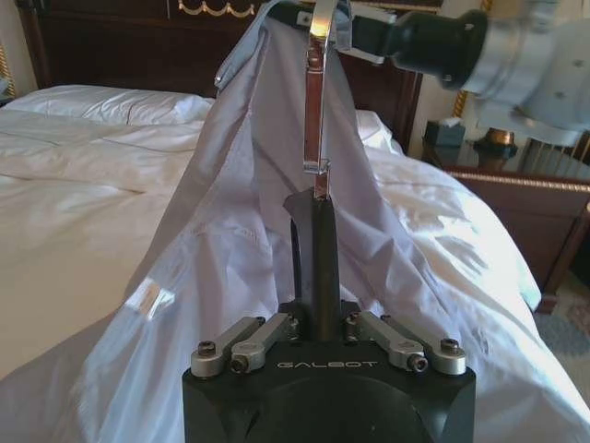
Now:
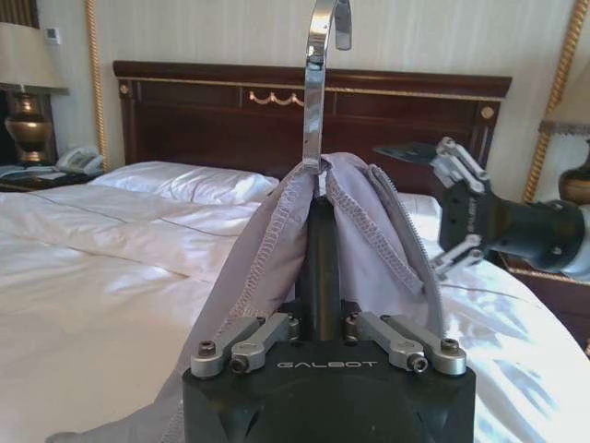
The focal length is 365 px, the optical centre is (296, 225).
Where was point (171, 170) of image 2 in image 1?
[96, 93]
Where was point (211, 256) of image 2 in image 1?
[165, 171]
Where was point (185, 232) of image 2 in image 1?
[131, 150]
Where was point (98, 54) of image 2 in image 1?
out of view
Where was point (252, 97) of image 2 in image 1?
[181, 6]
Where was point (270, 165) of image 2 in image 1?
[208, 86]
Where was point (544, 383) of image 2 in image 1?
[476, 250]
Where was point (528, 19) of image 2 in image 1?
out of view
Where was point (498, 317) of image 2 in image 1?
[438, 203]
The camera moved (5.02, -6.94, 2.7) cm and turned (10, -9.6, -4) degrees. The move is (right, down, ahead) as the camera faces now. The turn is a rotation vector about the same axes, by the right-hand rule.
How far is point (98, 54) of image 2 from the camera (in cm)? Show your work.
Same point in image 1: out of view, so can't triangulate
Estimated depth: about 206.0 cm
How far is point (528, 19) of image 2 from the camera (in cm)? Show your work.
Same point in image 1: out of view, so can't triangulate
Estimated depth: about 143.8 cm
